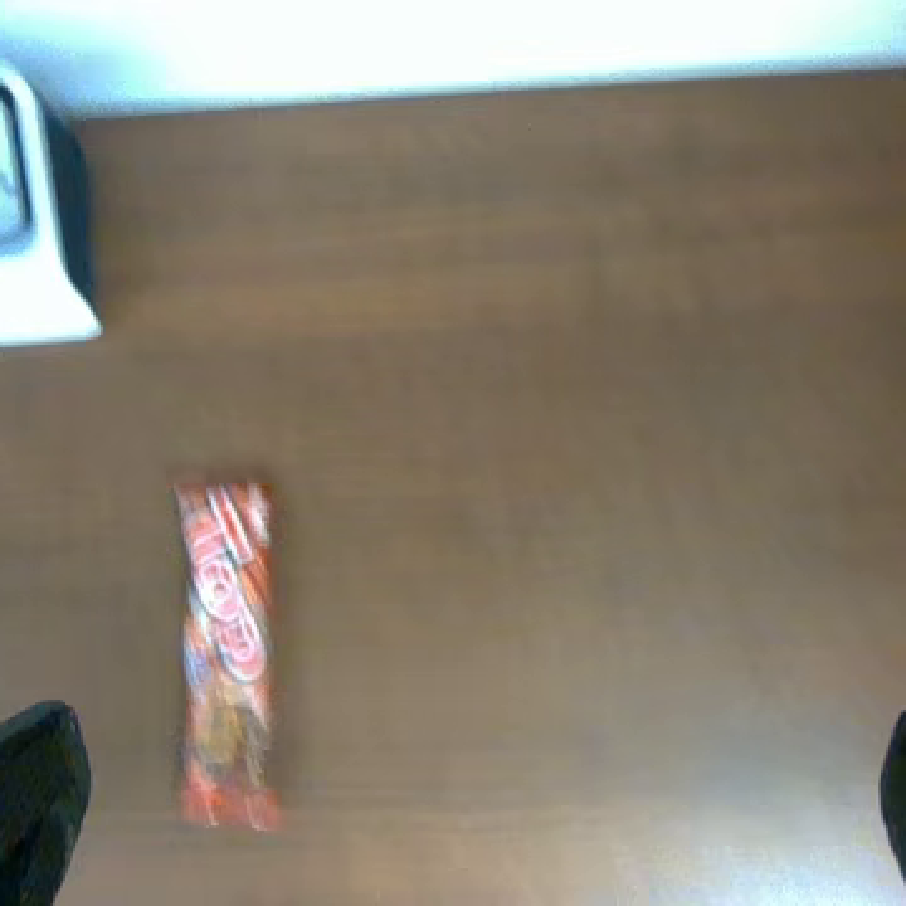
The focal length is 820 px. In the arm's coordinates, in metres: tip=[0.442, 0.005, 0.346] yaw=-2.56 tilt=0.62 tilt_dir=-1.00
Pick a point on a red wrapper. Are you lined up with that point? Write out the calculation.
Red wrapper: pixel (227, 796)
Going straight down, the gripper lands at: (475, 640)
Offset right in the picture ≈ -0.130 m
Offset up in the picture ≈ -0.082 m
Picture right, in the arm's axes = (cos(yaw), sin(yaw)) = (cos(-2.56), sin(-2.56)) = (-0.836, -0.549)
Picture up, in the arm's axes = (-sin(yaw), cos(yaw)) = (0.549, -0.836)
Move = offset right × picture right + offset up × picture up = -0.130 × (-0.836, -0.549) + (-0.082) × (0.549, -0.836) = (0.064, 0.140) m
Target = tip + move = (0.442, 0.005) + (0.064, 0.140) = (0.506, 0.145) m
Distance to move = √(0.064² + 0.140²) = 0.154 m
Lined up (within 0.02 m)? 0.154 ≥ 0.02, so no
